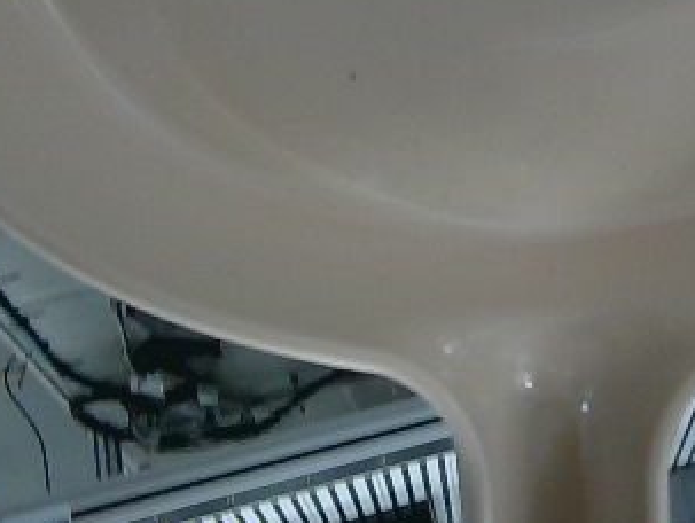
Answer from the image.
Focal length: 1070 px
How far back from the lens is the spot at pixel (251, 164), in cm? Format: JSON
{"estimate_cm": 19.5}

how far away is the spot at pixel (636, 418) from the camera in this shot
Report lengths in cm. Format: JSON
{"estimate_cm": 14.4}

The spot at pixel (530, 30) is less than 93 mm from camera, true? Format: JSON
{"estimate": false}

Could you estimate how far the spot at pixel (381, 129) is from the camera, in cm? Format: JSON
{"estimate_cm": 20.0}

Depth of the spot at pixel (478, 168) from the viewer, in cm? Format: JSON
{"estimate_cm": 19.8}

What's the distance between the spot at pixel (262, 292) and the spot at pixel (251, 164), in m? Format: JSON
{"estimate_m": 0.041}

